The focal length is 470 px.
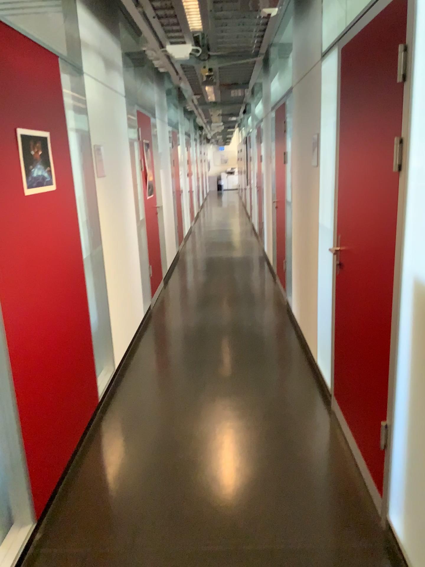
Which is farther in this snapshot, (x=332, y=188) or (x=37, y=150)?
(x=332, y=188)

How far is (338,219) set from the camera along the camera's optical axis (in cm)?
254

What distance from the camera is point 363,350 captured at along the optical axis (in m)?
2.25

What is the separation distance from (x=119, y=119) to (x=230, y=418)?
2.57m

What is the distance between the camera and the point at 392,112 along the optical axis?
171 centimetres

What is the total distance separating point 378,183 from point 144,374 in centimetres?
236

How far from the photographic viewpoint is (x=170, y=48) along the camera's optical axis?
128 inches

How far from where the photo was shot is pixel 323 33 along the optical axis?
2.92 meters

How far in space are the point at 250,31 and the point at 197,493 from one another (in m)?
2.85

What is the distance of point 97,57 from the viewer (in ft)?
11.2

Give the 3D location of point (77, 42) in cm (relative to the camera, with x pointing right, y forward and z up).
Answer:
(-86, 300, 150)

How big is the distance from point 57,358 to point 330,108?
2096mm

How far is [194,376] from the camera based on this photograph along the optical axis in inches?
138

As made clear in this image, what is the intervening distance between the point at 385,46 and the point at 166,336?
315 cm

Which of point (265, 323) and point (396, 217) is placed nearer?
point (396, 217)

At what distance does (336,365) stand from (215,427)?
819 millimetres

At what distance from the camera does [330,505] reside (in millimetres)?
2150

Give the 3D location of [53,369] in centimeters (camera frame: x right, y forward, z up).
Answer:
(-78, 231, -46)

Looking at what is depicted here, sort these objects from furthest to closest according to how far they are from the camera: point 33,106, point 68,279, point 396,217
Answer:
point 68,279, point 33,106, point 396,217

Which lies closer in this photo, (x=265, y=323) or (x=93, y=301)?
(x=93, y=301)

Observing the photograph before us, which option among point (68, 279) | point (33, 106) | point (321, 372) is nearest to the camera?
point (33, 106)

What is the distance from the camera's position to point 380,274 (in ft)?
6.16

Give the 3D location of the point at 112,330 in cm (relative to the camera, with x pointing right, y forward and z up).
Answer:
(-75, 356, -40)
